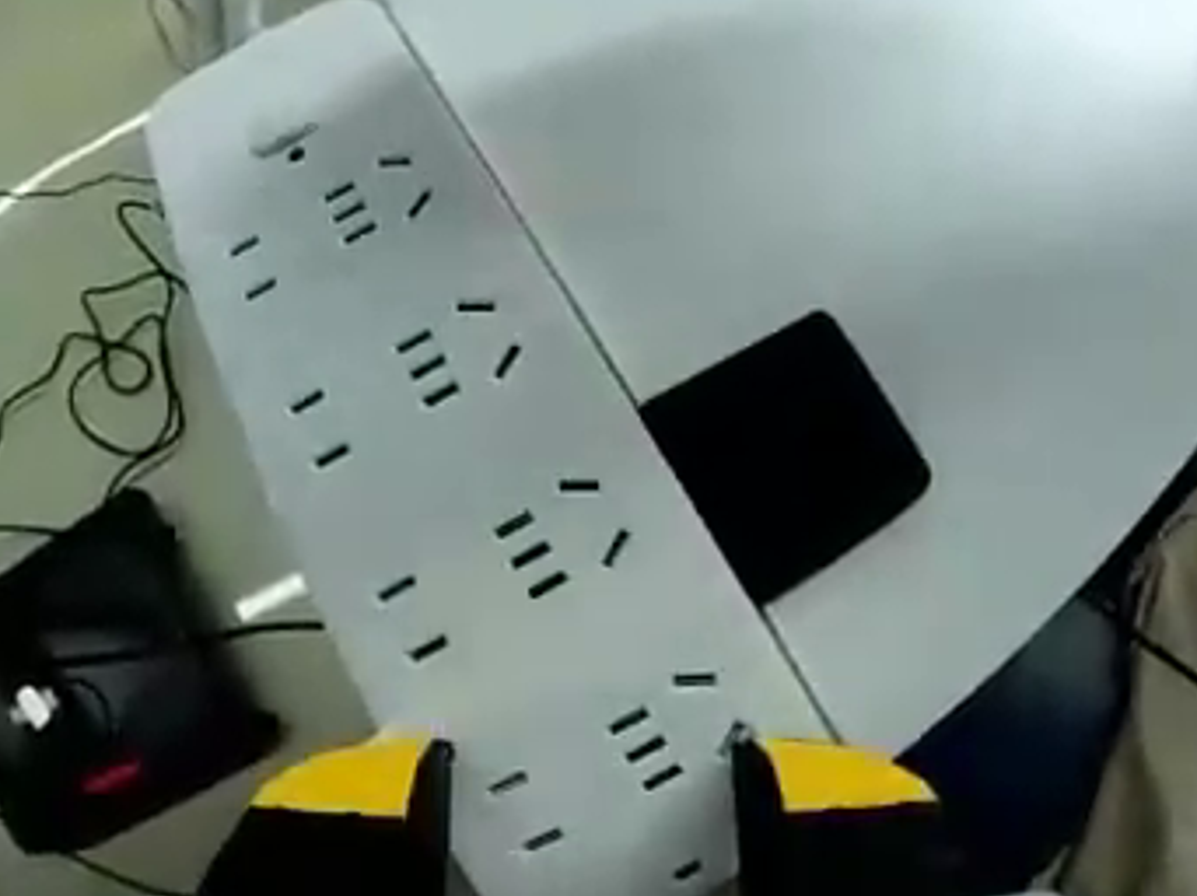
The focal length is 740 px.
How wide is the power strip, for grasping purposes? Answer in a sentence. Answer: Width-wise, the power strip comes in at 71 mm.
